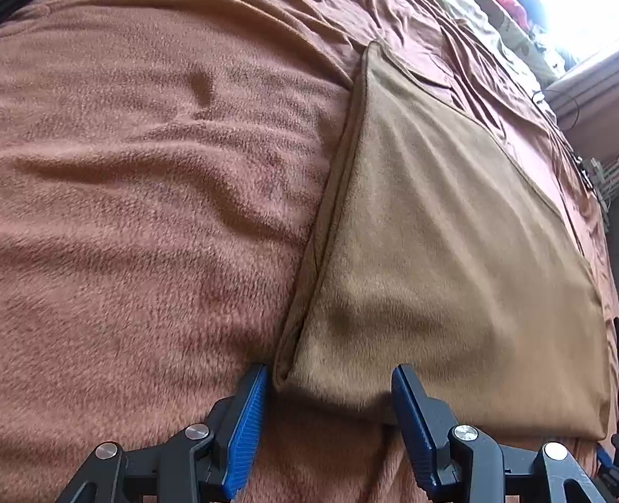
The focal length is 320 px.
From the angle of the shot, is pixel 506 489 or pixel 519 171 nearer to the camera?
pixel 506 489

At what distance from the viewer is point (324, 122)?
0.19m

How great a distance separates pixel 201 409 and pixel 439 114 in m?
0.29

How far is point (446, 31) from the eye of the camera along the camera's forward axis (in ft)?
1.57

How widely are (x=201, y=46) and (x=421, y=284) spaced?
0.19 m

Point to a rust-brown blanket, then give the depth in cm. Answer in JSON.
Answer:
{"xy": [118, 218], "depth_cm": 10.3}

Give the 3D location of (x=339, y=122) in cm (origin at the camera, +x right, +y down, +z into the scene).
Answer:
(1.8, -8.4, 19.5)

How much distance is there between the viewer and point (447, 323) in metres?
0.14

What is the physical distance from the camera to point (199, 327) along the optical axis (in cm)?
10.2

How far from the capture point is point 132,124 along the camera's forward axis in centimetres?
12.5

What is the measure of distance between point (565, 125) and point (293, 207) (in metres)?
1.91

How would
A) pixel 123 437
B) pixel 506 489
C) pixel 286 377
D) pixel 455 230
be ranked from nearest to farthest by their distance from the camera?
pixel 506 489 < pixel 123 437 < pixel 286 377 < pixel 455 230

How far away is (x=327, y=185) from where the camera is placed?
0.16 m

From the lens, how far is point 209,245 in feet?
0.38

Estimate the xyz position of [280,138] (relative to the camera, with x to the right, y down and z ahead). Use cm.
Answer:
(-1.6, -6.0, 16.1)

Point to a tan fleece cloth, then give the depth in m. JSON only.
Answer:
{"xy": [439, 250], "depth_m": 0.166}

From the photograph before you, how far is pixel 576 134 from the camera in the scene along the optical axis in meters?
1.23

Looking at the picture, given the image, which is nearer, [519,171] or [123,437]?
[123,437]

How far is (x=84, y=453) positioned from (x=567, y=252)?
0.47m
